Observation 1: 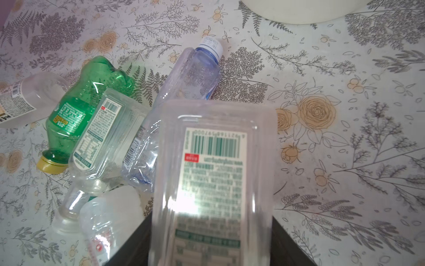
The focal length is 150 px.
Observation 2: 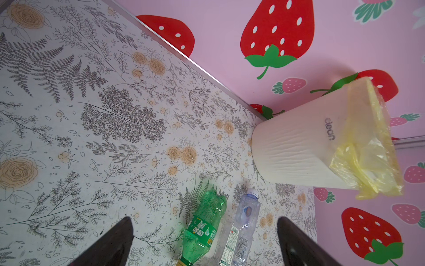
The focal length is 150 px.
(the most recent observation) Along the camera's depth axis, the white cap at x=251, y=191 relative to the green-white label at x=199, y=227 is farther.
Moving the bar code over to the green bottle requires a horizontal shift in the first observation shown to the left.
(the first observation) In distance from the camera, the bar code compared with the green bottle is closer.
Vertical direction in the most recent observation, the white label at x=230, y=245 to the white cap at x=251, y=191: up.
